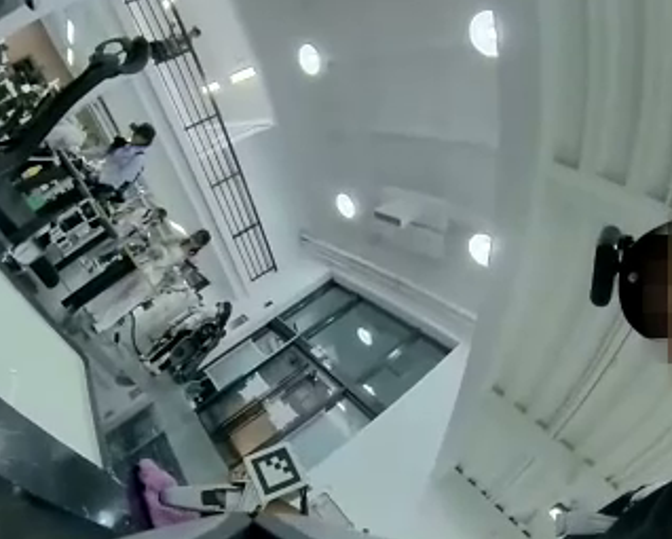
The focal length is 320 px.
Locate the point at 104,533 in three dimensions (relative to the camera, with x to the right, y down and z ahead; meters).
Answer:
(-0.206, 0.240, 0.175)

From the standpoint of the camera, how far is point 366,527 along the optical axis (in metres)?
3.09

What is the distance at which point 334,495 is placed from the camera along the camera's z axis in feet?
11.30

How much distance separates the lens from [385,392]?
5.08 metres

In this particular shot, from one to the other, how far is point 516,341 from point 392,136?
3.94 metres

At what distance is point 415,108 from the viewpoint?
4717 millimetres

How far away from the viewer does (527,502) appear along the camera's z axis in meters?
2.67

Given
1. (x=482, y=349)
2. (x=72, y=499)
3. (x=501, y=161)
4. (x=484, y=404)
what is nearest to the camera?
(x=72, y=499)

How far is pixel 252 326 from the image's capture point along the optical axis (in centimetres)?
635.7

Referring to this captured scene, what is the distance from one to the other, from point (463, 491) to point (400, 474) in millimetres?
825

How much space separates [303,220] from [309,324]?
252.4 centimetres

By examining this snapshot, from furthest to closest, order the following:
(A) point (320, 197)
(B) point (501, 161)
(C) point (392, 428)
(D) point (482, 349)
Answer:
(A) point (320, 197), (C) point (392, 428), (D) point (482, 349), (B) point (501, 161)

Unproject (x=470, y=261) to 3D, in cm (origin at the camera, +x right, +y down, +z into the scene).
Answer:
(208.3, -18.2, 514.4)

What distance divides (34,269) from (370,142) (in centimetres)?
544.0

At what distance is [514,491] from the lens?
2800mm

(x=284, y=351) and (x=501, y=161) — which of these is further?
(x=284, y=351)

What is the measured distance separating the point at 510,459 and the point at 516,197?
2534mm

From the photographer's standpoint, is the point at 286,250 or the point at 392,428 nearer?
the point at 392,428

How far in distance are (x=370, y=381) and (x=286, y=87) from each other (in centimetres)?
546.3

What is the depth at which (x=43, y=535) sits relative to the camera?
127mm

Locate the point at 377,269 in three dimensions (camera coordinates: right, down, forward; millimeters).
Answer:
(790, -9, 6392)

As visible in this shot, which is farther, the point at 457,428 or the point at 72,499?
the point at 457,428

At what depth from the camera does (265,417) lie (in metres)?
4.80
